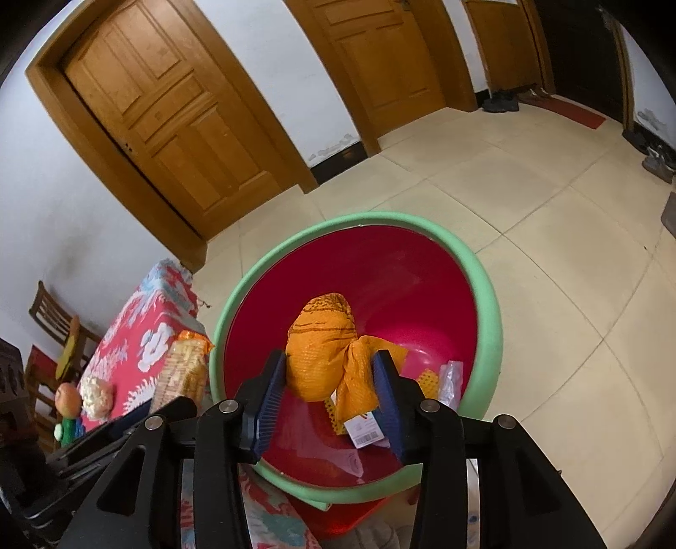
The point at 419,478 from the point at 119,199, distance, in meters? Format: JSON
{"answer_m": 1.69}
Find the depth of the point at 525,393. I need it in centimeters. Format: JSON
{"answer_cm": 48}
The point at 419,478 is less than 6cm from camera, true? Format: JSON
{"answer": false}
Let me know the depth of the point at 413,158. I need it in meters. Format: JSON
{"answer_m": 1.24}
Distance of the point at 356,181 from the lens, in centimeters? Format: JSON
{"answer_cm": 132}
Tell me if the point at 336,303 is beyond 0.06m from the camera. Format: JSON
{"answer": true}
